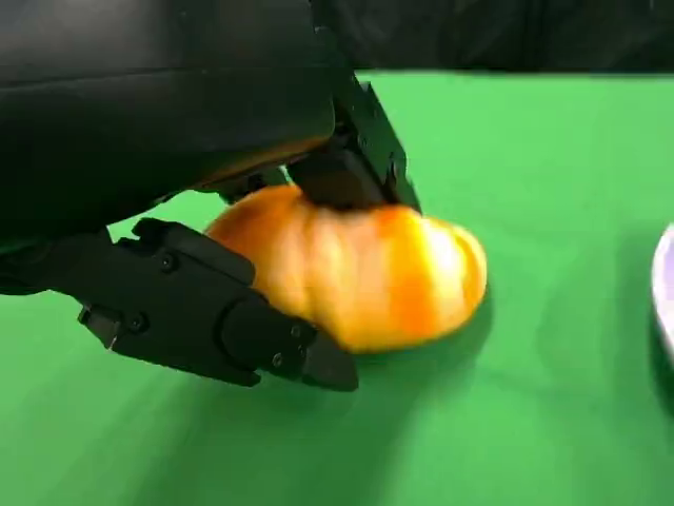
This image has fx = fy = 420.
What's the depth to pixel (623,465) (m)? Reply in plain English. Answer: About 0.11 m from the camera.
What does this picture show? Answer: A black robotic gripper is around a glossy orange-and-yellow, croissant-like object over a green surface, with the edge of a pale round item at the right.
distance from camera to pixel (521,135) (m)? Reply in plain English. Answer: Looks like 0.26 m.
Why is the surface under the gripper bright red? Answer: It isn't red; it's green.
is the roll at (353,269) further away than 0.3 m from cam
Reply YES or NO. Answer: NO
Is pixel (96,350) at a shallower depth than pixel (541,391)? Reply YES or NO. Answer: NO
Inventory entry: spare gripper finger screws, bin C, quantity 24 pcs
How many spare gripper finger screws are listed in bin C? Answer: 24 pcs
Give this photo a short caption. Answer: Robot gripper holding a croissant-like object
